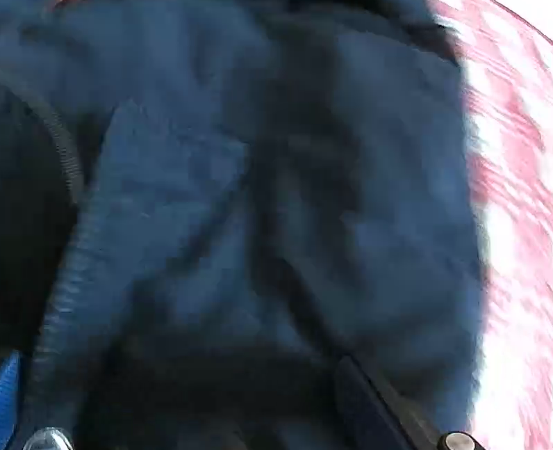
The picture puts the spot at (300,344) at a depth of 12.8 centimetres.
The depth of the spot at (533,270) is 21.5 centimetres.
Taking depth into account, the spot at (300,344) and the spot at (451,414) are 5.7 centimetres apart.
As for the spot at (300,444) and the spot at (184,109), the farther away is the spot at (184,109).
Of the spot at (159,100) and the spot at (451,414), the one in front from the camera's view is the spot at (451,414).
The camera sees the spot at (35,26) at a depth of 18.1 centimetres.
The spot at (159,100) lies at a distance from the spot at (184,109) of about 1.1 centimetres.
